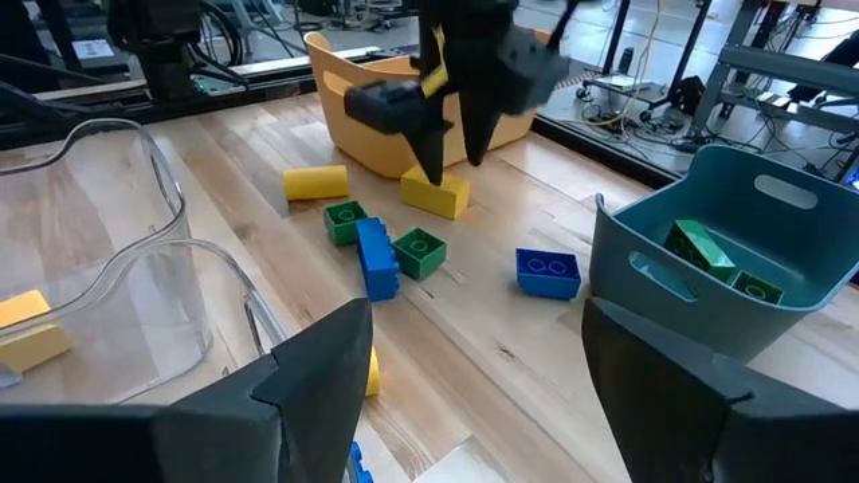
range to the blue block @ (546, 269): 33.6 centimeters.
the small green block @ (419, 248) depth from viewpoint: 35.0 centimeters.
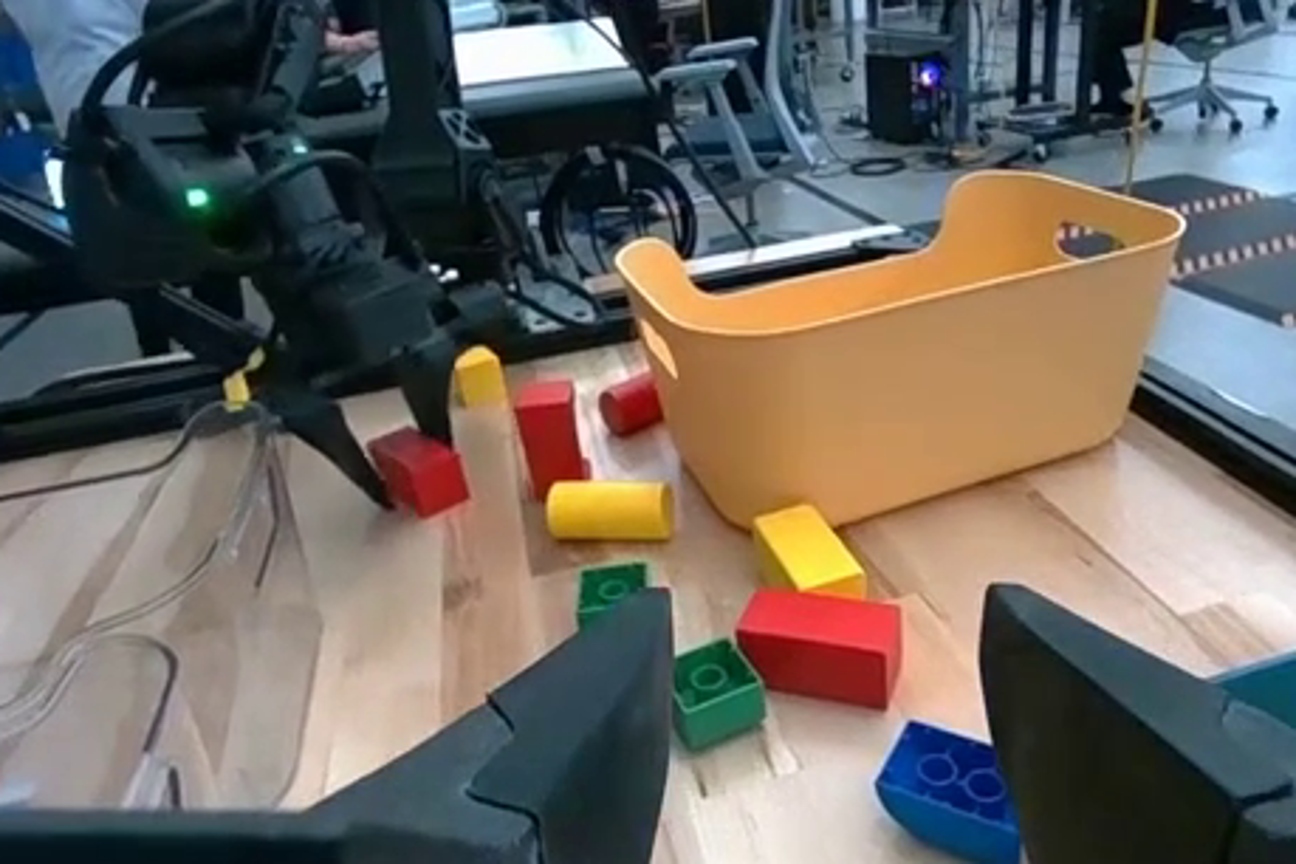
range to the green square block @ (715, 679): 35.2 centimeters.
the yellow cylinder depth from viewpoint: 45.8 centimeters.
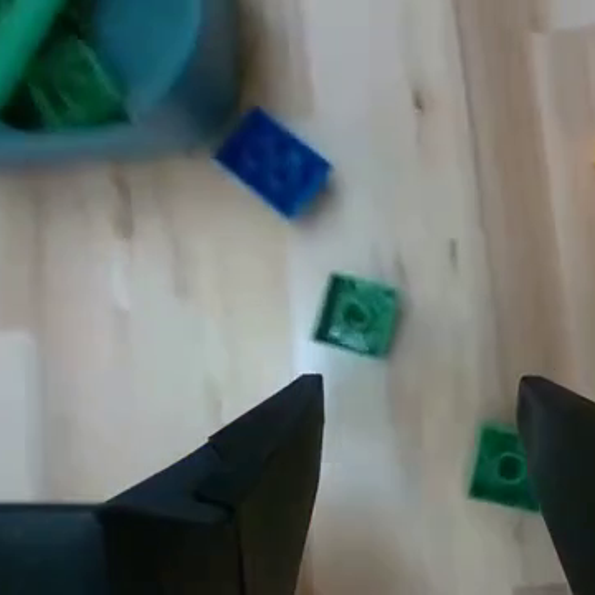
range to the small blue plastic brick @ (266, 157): 24.4 centimeters.
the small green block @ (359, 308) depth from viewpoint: 23.8 centimeters.
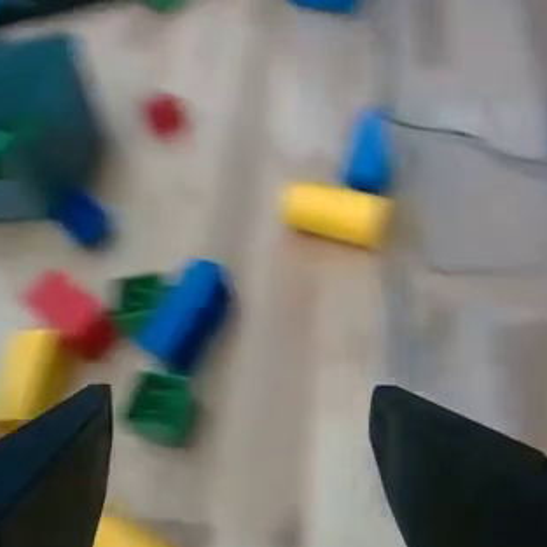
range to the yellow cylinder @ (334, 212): 33.8 centimeters.
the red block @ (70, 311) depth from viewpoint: 35.4 centimeters.
